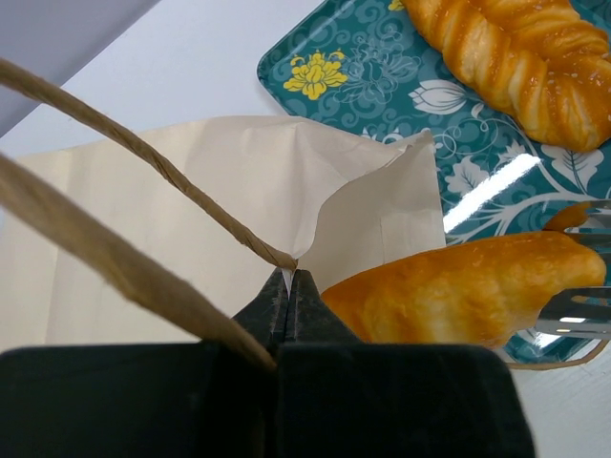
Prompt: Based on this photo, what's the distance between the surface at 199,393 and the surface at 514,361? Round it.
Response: Looks like 31 centimeters.

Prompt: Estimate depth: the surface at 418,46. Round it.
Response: It's about 35 centimeters away.

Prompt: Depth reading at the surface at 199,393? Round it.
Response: I'd say 4 centimeters.

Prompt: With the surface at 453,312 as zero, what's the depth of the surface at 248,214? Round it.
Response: That's about 18 centimeters.

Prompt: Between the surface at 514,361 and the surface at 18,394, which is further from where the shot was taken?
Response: The surface at 514,361, it's more distant.

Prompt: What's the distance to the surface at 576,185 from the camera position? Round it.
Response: Maybe 30 centimeters.

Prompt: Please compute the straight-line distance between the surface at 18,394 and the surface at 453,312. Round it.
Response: roughly 14 centimeters

